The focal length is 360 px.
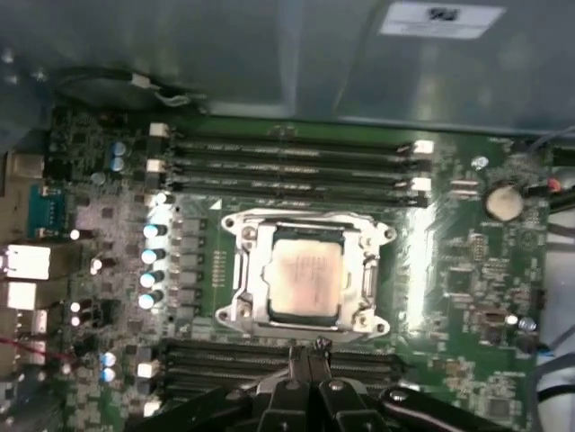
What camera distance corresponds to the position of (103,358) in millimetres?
209

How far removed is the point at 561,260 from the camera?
0.228 metres

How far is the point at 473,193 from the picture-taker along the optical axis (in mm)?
214

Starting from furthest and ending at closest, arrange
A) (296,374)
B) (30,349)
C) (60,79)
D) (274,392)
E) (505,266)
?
(505,266) > (30,349) > (60,79) > (296,374) > (274,392)

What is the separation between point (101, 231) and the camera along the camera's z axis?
21.7cm

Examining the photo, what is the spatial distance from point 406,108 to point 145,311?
18.9 cm

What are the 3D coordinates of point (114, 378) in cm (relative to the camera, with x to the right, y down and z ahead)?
(-10.3, 9.4, 21.0)

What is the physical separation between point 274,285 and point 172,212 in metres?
0.076

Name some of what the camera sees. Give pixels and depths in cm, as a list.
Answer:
- green motherboard (466,269): 21.4 cm
- cpu (305,279): 20.7 cm

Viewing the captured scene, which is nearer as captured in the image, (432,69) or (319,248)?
(432,69)

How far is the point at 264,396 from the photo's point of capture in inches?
4.16

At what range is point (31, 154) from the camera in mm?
192

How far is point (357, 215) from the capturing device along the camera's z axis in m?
0.210

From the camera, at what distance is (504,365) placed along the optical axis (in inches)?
8.43

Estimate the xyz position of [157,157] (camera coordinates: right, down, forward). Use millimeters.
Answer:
(-73, -36, 201)

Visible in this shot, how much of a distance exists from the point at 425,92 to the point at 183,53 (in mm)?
106

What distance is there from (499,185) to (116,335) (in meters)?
0.248

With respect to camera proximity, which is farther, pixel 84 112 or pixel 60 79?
pixel 84 112
